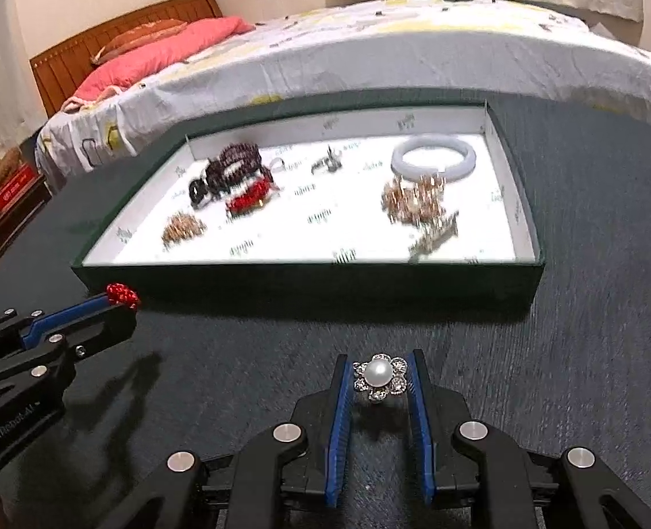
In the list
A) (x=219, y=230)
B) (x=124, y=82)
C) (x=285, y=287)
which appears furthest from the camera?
(x=124, y=82)

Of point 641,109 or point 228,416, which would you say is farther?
point 641,109

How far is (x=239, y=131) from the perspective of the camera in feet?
1.162

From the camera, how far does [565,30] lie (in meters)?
0.461

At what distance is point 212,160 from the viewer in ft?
1.050

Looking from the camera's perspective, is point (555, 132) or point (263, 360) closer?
point (263, 360)

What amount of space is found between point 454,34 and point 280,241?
42.7 centimetres

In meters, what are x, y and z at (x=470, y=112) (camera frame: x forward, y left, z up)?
(0.280, -0.127, 0.140)

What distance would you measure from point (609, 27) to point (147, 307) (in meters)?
2.122

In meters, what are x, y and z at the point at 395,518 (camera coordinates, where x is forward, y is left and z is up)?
(0.106, -0.023, -0.096)

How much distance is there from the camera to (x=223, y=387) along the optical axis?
0.168 meters

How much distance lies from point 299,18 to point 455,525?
180.1 centimetres

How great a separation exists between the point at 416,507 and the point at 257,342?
11.5 cm

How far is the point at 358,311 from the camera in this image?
0.181 metres

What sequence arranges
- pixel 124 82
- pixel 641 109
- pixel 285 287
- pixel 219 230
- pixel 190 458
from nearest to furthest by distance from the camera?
pixel 190 458, pixel 285 287, pixel 219 230, pixel 641 109, pixel 124 82

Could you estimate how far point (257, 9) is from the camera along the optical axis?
5.806ft

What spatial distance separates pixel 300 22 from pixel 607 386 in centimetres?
138.0

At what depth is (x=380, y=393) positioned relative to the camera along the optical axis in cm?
12.2

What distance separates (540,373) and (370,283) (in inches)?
3.57

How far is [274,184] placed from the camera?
0.297 m

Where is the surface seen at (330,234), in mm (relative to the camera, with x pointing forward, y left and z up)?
(232, -3, 20)

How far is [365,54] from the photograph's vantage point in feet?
1.604
